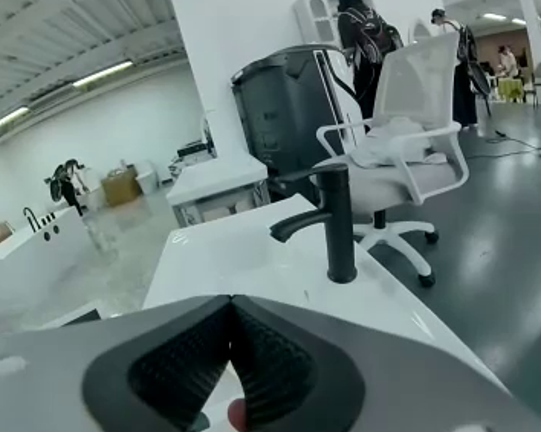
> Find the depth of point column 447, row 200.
1338 mm
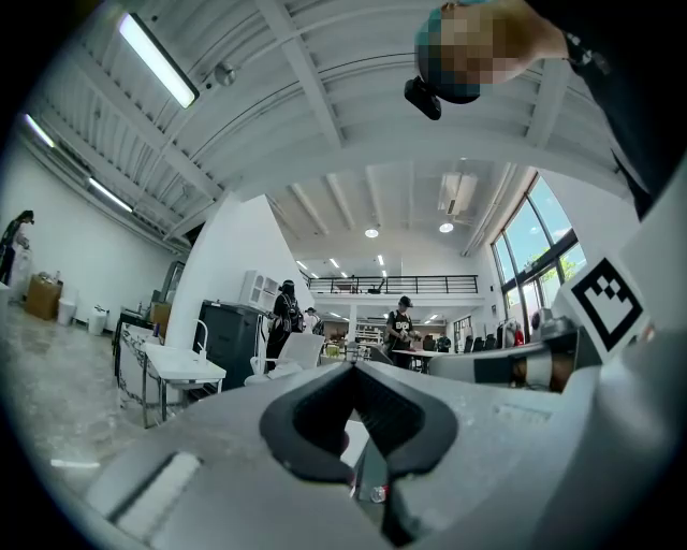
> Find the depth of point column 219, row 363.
1169 mm
